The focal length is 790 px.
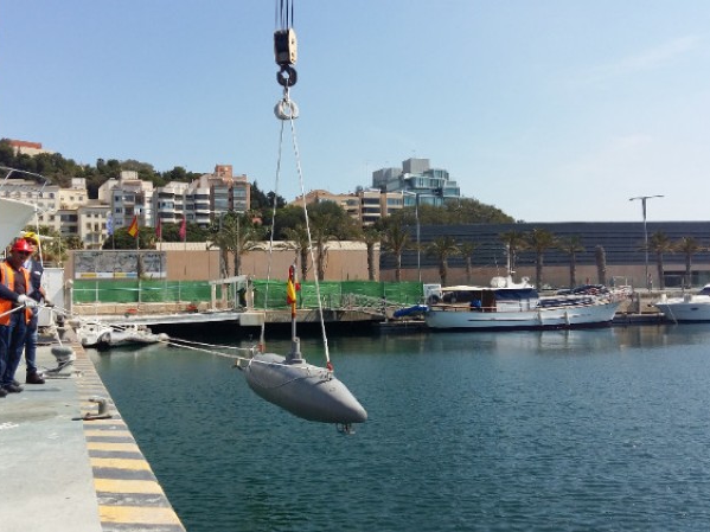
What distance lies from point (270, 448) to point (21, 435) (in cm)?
829

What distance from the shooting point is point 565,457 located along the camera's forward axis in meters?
14.7

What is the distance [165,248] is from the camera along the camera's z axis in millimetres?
77813

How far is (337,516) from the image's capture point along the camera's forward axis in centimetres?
1090

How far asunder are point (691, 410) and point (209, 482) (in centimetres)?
1348

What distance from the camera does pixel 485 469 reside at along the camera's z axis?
13836 mm

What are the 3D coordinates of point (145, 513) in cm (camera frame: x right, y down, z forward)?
(-132, 155, 490)

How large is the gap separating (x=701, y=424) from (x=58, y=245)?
61.6 m

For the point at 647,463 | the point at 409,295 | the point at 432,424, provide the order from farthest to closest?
the point at 409,295
the point at 432,424
the point at 647,463

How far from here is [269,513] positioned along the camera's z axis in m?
11.0

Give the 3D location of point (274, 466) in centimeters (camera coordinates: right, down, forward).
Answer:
(-138, 343, 1351)

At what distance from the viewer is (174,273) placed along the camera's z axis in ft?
243

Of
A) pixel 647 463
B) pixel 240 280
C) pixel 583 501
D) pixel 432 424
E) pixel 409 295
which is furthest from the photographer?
pixel 409 295

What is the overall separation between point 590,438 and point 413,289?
39384 mm

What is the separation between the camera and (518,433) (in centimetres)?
1710

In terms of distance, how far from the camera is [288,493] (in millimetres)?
11908

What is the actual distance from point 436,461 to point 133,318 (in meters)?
30.7

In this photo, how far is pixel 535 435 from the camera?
16.8 meters

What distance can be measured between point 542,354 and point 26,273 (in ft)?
98.5

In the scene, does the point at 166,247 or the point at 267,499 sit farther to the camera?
the point at 166,247

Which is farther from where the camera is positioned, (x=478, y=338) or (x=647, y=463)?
(x=478, y=338)

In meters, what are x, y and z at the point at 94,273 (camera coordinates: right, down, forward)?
(-20.42, 0.56, 61.01)
